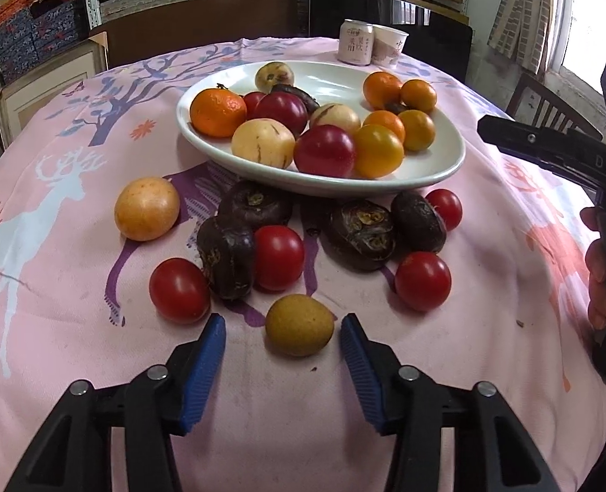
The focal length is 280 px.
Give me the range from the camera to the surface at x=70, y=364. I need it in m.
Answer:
0.094 metres.
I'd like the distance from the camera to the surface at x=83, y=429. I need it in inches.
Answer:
1.6 inches.
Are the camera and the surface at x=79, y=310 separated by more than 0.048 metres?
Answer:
Yes.
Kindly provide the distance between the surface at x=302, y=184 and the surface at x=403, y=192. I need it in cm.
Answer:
5.7 centimetres.
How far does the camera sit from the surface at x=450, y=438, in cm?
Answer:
9.2 centimetres.
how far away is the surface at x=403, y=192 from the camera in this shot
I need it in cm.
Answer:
14.7 centimetres.
